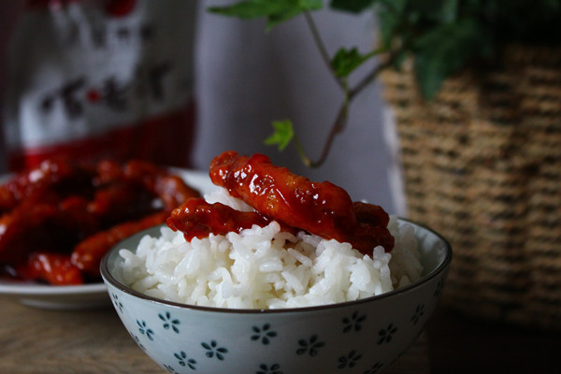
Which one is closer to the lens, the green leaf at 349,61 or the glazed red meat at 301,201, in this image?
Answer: The closer one is the glazed red meat.
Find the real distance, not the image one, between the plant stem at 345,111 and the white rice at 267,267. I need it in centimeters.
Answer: roughly 17.0 cm
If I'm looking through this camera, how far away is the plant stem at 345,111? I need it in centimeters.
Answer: The camera is 47.0 cm from the plant stem at 345,111.
